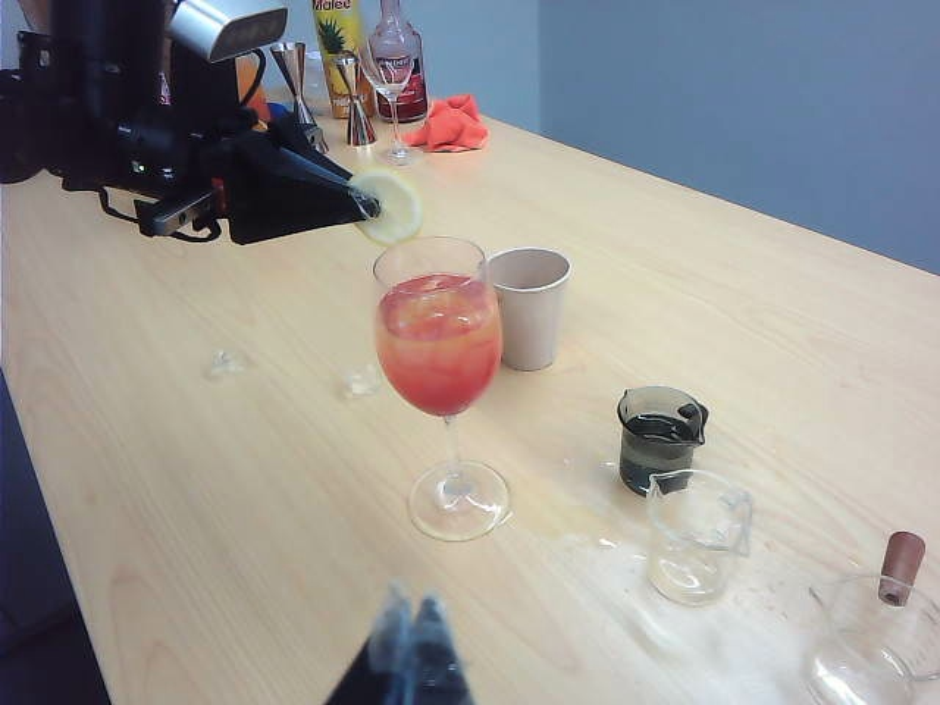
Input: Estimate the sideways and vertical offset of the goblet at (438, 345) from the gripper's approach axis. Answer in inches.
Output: left: 0.7in and down: 4.2in
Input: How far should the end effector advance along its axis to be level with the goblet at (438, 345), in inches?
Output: 9.9in
